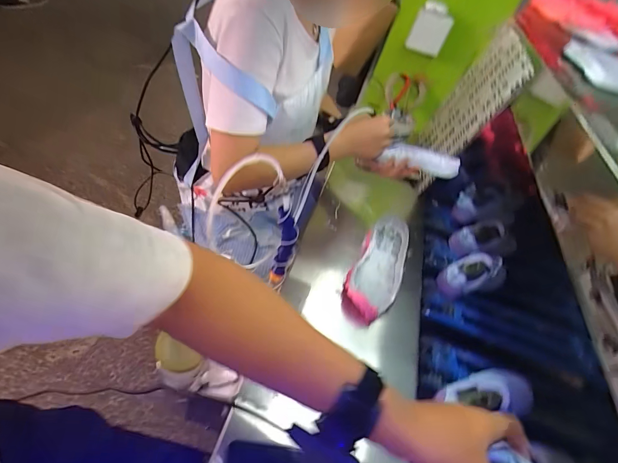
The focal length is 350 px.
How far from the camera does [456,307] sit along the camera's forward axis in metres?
0.744

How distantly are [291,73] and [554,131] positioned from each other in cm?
93.9

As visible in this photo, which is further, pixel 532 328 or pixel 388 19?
pixel 388 19

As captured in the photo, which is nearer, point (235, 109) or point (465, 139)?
point (235, 109)

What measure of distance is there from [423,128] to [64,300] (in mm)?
1092

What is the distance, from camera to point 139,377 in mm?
1126

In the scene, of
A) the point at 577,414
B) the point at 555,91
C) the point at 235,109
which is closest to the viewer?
the point at 235,109

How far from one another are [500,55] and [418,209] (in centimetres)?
39.1

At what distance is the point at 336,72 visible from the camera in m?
1.161

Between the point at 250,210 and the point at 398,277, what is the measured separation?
348 millimetres

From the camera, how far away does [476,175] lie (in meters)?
1.096

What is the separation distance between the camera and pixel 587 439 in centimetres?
59.5

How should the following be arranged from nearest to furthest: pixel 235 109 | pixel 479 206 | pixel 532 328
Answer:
pixel 235 109 → pixel 532 328 → pixel 479 206

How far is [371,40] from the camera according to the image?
40.75 inches

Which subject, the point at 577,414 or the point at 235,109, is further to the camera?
the point at 577,414

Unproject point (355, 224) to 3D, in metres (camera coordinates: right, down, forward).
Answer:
(0.106, -0.018, 0.861)

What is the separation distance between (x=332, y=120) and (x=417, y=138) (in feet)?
1.268

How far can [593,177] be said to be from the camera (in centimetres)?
112.8

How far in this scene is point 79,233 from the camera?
203 mm

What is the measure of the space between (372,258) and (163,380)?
2.892ft

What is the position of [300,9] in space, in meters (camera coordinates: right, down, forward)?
(-0.024, -0.527, 0.830)

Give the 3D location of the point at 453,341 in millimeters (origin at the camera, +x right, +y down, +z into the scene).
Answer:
(263, 204, 684)

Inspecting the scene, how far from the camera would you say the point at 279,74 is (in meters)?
0.562
